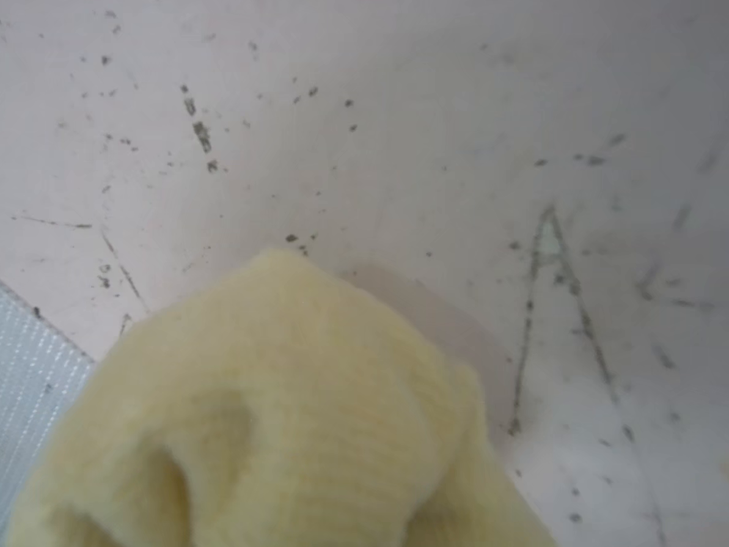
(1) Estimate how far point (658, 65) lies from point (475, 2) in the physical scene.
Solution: That's roughly 3.3 centimetres.
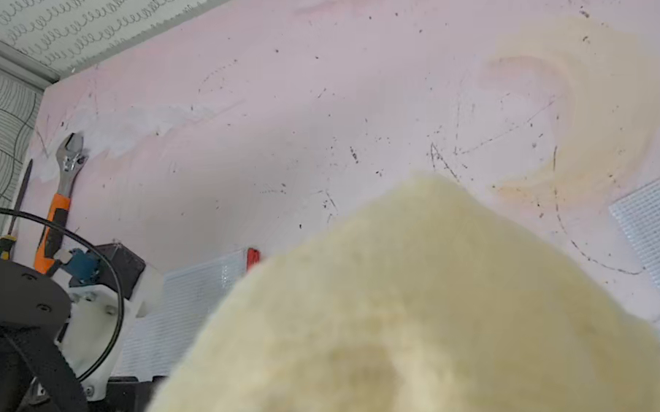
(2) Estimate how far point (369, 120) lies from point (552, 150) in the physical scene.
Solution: That's roughly 17.6 centimetres.
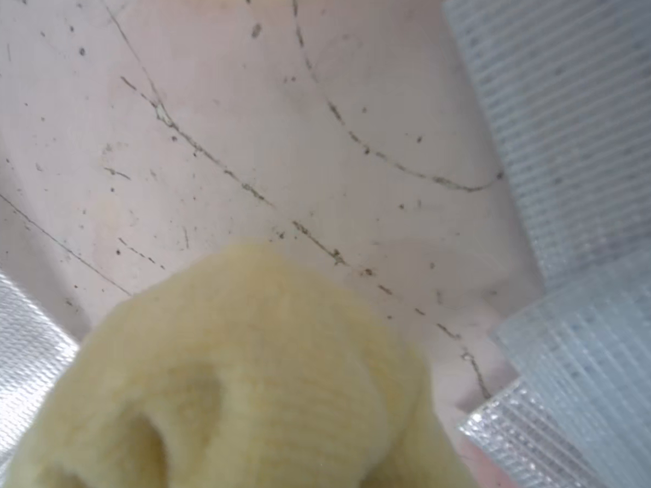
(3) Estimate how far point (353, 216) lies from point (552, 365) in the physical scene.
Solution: That's roughly 6.9 centimetres.
